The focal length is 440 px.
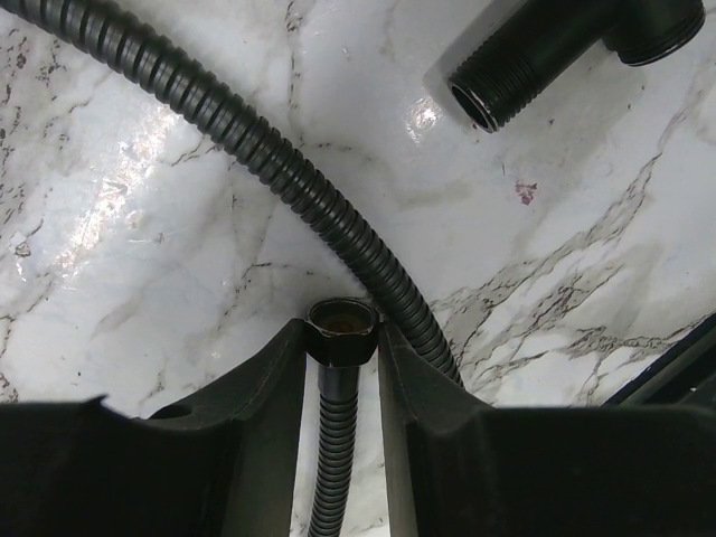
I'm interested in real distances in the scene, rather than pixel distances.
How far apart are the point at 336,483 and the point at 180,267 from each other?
0.344ft

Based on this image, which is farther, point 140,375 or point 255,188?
point 140,375

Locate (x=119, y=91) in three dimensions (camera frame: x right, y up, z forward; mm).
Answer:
(-63, 48, 113)

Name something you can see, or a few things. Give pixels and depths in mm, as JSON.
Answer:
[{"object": "short black fitting", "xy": [498, 90], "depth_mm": 111}, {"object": "marble table", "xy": [133, 224], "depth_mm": 128}, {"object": "black hose", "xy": [246, 145], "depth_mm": 115}, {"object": "nut", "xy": [340, 319], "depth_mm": 146}]

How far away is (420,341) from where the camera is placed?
153 mm

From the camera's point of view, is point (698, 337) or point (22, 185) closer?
point (22, 185)

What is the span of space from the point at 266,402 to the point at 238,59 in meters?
0.088

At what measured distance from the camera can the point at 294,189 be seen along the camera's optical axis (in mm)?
122

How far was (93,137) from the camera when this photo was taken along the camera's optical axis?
0.383 ft

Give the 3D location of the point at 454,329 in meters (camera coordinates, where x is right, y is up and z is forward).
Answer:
(0.035, -0.021, 0.164)

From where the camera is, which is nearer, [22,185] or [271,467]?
[271,467]

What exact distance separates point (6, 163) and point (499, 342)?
0.168m

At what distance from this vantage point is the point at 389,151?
0.132m

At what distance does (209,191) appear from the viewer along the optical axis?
0.419ft

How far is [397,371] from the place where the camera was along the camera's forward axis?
9.8 cm

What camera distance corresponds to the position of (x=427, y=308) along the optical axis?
153 millimetres

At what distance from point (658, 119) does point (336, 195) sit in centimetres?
10.9

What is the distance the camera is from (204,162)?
0.124 metres
